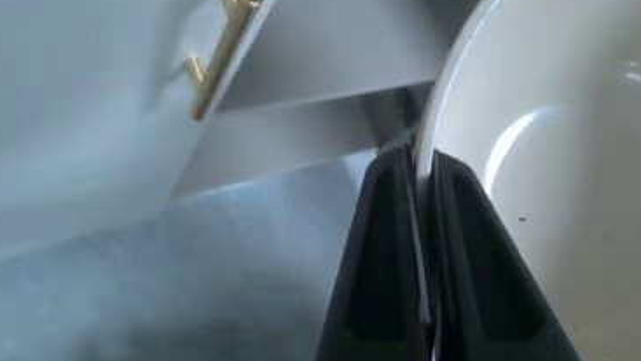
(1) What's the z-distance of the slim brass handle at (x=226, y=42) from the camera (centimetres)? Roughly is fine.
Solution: From the viewpoint of this photo, the slim brass handle at (x=226, y=42) is 29cm away.
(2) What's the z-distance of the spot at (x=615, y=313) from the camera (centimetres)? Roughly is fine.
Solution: From the viewpoint of this photo, the spot at (x=615, y=313) is 17cm away.
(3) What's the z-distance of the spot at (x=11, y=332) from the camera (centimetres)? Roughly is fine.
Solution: From the viewpoint of this photo, the spot at (x=11, y=332) is 80cm away.
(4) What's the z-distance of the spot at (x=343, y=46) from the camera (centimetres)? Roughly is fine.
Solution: From the viewpoint of this photo, the spot at (x=343, y=46) is 64cm away.
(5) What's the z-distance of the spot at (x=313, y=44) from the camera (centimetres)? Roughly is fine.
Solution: From the viewpoint of this photo, the spot at (x=313, y=44) is 63cm away.
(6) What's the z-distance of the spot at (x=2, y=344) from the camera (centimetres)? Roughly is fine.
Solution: From the viewpoint of this photo, the spot at (x=2, y=344) is 80cm away.
